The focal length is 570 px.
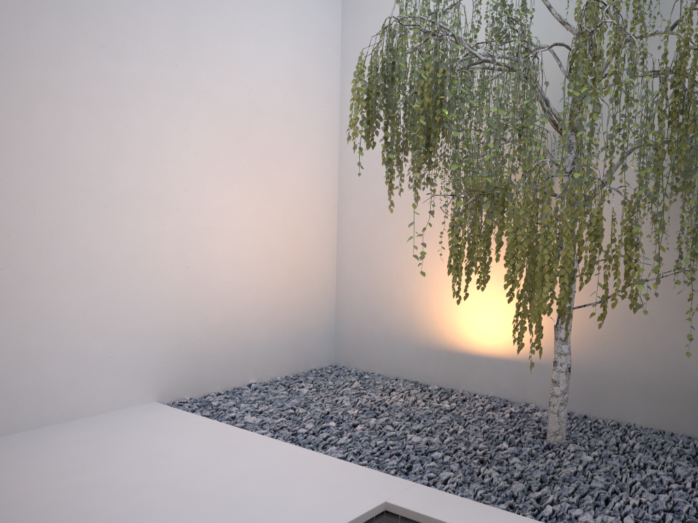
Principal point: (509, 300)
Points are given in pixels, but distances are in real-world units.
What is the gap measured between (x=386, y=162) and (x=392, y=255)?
6.49ft

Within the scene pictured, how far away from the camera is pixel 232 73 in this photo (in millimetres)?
3846

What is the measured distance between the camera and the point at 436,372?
4.36 metres

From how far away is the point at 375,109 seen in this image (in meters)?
2.48

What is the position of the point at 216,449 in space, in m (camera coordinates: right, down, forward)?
(-1.48, 0.76, 2.90)

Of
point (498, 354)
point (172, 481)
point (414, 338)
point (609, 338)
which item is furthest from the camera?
point (414, 338)

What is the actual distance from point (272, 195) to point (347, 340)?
1.32 m

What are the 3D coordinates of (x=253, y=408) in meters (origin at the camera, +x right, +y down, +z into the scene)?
(-1.63, 0.69, 3.66)

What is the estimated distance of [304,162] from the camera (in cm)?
442

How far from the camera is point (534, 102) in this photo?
7.44 ft

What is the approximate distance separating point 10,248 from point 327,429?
186 cm

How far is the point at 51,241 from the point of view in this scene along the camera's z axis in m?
3.07

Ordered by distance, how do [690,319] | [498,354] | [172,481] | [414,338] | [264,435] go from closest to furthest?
[172,481] → [690,319] → [264,435] → [498,354] → [414,338]

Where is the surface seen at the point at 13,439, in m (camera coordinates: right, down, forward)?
(-2.53, 0.71, 2.93)

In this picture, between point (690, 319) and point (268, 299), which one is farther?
point (268, 299)

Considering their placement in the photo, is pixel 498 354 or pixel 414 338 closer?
pixel 498 354

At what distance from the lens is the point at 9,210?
9.51 ft

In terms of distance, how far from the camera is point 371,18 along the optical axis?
14.6 ft

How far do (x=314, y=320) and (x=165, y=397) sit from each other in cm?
125

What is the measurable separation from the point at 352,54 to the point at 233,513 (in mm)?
3625

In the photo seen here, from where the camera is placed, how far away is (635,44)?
2286 mm

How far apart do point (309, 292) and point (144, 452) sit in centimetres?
196

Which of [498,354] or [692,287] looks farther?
[498,354]
